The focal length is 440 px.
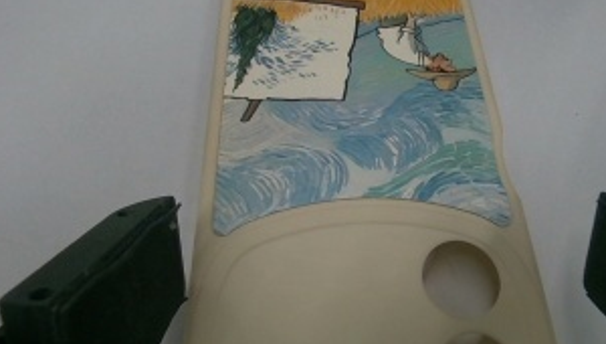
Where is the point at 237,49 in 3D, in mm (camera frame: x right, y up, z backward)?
(-19, 36, -132)

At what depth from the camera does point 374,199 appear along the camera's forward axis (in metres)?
0.11

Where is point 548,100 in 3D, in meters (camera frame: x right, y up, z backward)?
(0.079, 0.023, -0.135)

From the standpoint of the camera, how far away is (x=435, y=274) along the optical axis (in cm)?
10.2

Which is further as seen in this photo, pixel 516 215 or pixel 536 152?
pixel 536 152

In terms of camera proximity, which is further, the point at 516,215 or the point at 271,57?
the point at 271,57

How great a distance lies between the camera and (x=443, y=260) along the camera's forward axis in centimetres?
10.3

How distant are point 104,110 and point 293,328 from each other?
0.09 metres

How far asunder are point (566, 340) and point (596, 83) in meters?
0.09

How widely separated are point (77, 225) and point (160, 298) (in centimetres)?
5.4

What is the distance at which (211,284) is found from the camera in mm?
94

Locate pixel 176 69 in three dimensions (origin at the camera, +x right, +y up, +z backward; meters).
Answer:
(-0.040, 0.033, -0.146)

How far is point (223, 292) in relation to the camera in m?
0.10

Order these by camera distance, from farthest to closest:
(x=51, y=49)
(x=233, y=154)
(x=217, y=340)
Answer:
1. (x=51, y=49)
2. (x=233, y=154)
3. (x=217, y=340)

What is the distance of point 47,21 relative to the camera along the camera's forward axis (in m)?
0.16

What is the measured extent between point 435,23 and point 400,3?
13 millimetres

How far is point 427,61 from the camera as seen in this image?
12.8 cm

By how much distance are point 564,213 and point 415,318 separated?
0.192 ft

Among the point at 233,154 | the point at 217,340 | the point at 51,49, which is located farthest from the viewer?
the point at 51,49

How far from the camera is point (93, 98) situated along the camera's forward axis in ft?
0.47

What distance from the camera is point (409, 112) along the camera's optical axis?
12.0cm

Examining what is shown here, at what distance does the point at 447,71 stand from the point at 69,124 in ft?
0.37
